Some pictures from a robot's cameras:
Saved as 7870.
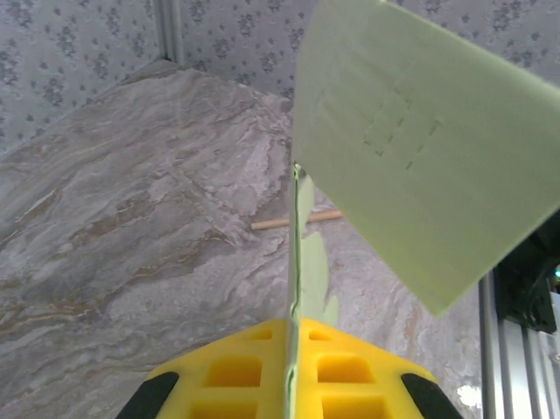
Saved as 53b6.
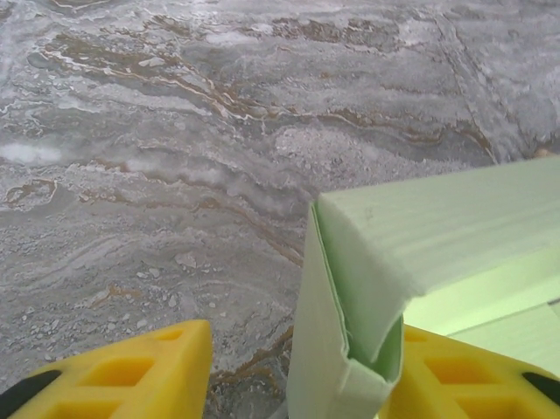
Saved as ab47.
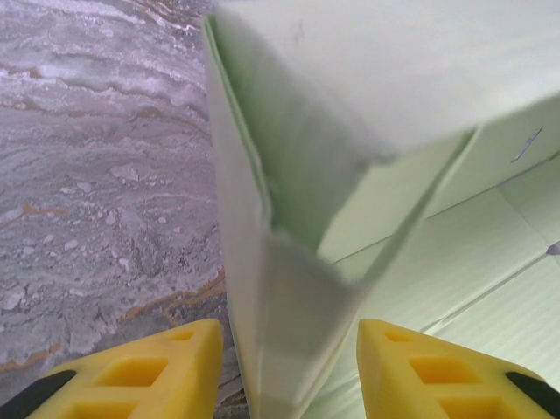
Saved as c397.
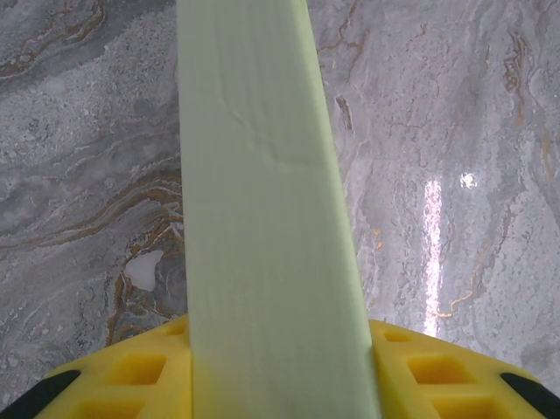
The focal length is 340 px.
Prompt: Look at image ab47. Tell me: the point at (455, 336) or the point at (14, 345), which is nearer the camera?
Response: point at (14, 345)

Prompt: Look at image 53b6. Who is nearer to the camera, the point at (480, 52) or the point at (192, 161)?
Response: point at (192, 161)

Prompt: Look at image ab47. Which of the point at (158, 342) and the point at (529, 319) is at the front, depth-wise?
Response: point at (158, 342)

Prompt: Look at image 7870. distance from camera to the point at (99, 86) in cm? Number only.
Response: 66.5

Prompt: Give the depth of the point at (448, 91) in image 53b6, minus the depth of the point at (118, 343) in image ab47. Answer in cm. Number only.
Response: 17.1

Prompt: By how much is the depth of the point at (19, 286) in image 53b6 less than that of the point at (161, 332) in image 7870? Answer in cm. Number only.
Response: 21.8

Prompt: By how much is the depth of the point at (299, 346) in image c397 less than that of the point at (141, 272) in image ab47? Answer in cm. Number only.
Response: 5.5

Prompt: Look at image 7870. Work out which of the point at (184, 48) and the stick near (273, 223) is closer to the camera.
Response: stick near (273, 223)

